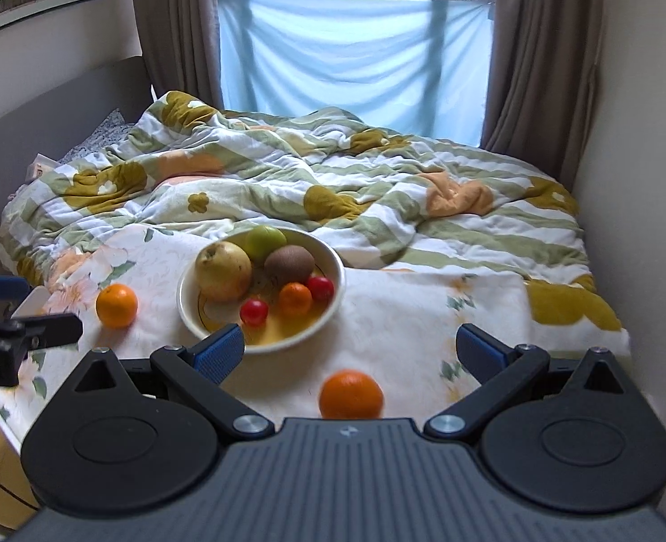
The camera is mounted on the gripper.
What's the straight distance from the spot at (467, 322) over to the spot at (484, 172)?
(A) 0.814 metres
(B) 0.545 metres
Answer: A
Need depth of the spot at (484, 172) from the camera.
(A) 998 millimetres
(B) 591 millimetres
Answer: A
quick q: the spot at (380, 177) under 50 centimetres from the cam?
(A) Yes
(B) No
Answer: B
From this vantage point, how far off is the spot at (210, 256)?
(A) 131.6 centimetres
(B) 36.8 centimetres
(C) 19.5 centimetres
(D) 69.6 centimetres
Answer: B
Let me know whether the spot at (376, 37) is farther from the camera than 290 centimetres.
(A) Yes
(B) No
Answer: B
